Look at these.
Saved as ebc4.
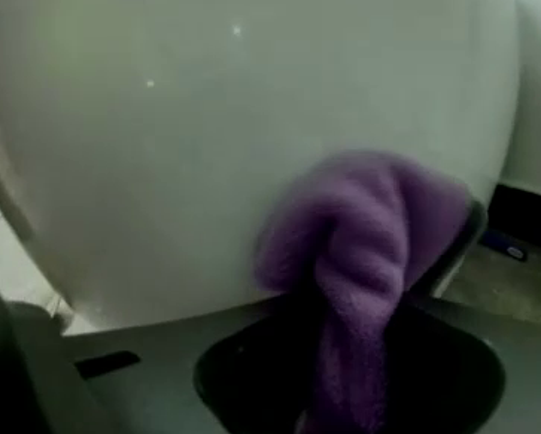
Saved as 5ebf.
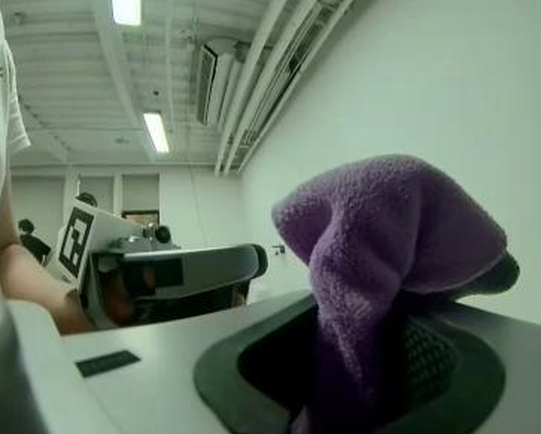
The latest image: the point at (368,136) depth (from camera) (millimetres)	1014
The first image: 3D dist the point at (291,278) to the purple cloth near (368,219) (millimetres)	43
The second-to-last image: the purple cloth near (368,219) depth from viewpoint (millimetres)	77
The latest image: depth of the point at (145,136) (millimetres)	2944
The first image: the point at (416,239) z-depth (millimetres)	84
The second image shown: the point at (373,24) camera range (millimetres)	854
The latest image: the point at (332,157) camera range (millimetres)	1349
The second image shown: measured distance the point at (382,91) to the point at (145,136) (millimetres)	3068
